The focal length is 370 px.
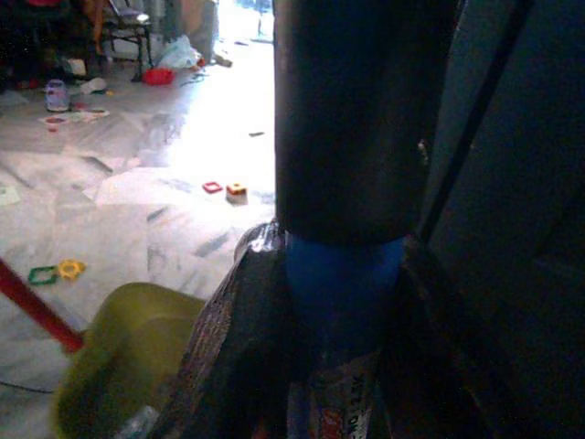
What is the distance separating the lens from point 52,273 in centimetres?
111.8

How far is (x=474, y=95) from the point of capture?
15.98 inches

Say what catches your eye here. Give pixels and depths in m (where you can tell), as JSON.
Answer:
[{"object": "blue broom handle", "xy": [343, 283], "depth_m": 0.063}, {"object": "yellow-green dustpan", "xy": [128, 357]}, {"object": "red stick", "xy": [37, 315]}]

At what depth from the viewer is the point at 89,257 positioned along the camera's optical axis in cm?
119.0

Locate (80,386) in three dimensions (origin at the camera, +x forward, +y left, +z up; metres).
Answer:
(0.463, 0.263, -0.213)

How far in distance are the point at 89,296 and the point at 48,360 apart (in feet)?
0.666

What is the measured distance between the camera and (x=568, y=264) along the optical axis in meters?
0.421

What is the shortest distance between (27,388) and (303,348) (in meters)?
1.044

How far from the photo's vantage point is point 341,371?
0.074 metres

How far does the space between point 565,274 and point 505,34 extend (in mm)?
273

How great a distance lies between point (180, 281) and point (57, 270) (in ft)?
1.220

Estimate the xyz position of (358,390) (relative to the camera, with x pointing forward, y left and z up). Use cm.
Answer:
(7.8, -1.4, -3.7)

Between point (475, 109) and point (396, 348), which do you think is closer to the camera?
point (396, 348)

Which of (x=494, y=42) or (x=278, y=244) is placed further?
(x=494, y=42)

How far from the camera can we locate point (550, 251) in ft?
1.398

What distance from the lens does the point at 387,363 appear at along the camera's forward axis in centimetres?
7.4

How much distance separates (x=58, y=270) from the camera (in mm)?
1131

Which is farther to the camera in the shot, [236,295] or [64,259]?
[64,259]
